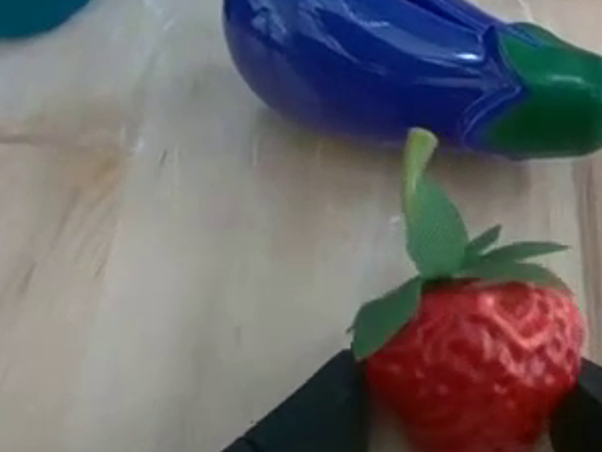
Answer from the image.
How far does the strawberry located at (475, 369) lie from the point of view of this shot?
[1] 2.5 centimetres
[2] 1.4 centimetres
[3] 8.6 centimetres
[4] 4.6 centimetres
[3]
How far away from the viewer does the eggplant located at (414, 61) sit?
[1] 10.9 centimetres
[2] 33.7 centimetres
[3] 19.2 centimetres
[1]
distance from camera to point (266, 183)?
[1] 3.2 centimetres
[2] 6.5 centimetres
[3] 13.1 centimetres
[3]
